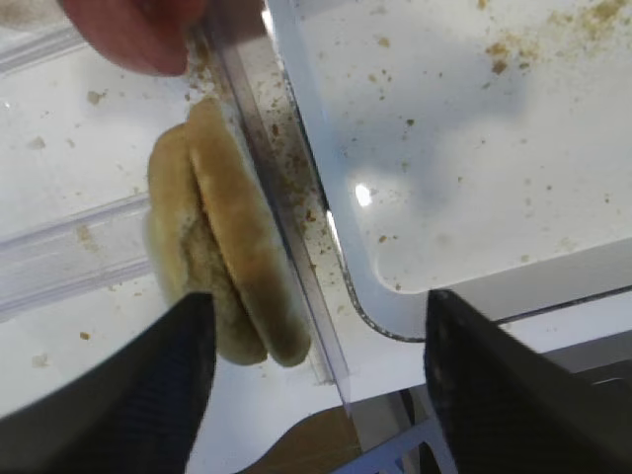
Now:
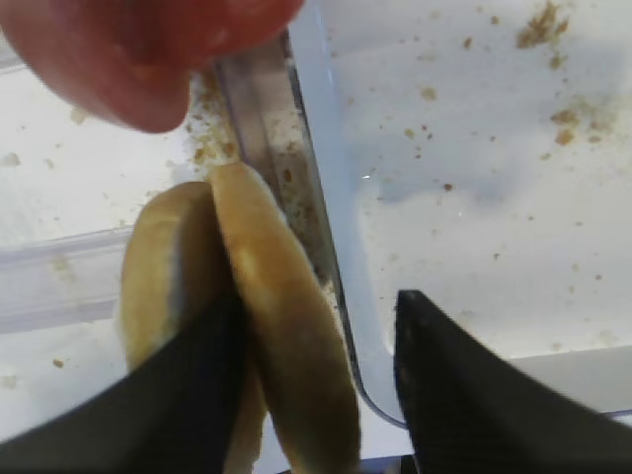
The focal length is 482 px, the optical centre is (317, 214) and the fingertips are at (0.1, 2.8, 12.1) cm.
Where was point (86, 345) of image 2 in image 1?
[110, 314]
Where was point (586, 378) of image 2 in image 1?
[554, 280]
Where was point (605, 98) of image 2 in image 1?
[526, 29]
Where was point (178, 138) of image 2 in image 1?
[180, 107]
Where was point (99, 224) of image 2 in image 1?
[115, 194]
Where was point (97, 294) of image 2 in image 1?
[117, 261]
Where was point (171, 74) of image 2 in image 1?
[172, 30]
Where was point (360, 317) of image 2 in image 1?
[353, 254]
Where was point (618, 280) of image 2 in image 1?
[569, 189]
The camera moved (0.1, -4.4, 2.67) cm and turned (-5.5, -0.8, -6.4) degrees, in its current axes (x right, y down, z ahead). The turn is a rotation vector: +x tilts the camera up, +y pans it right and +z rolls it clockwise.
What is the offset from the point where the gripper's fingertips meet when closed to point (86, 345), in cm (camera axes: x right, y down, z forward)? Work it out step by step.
Same point in image 1: (110, 314)
Lens distortion: small
Corrected for the turn = (110, 314) rotated by (5.5, 0.8, 6.4) degrees = (113, 243)
Parallax in y = 243 - 345 = -102 px
Pixels from centre = 243 - 214 = 29 px
Depth = (focal length · move down - pixels from centre · move ahead) / parallax = (482 · (-4.4) - 29 · 2.67) / (-102) = (-2120.8 - 77.43) / (-102) = -2198.23 / (-102) = 21.6 cm
Right of the camera ≈ -10.2 cm
Down from the camera ≈ 5.8 cm
From the fingertips = (right, down, depth) - fingertips = (-10.2, 5.8, 21.6) - (0.1, 2.8, 12.1) = (-10.3, 3.0, 9.5) cm
Between the fingers? no
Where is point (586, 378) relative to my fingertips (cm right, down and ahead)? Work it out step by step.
Same point in image 1: (554, 280)
Lens distortion: small
Corrected for the turn = (554, 280) rotated by (5.5, 0.8, 6.4) degrees = (553, 260)
Parallax in y = 260 - 378 = -118 px
Pixels from centre = 260 - 214 = 46 px
Depth = (focal length · move down - pixels from centre · move ahead) / parallax = (482 · (-4.4) - 46 · 2.67) / (-118) = (-2120.8 - 122.82) / (-118) = -2243.62 / (-118) = 19.0 cm
Right of the camera = (x - centre x) · depth / focal length = (586 - 317) · 19.0 / 482 = 10.6 cm
Down from the camera = (y - centre y) · depth / focal length = (378 - 214) · 19.0 / 482 = 6.5 cm
From the fingertips = (right, down, depth) - fingertips = (10.6, 6.5, 19.0) - (0.1, 2.8, 12.1) = (10.5, 3.7, 6.9) cm
Between the fingers? no
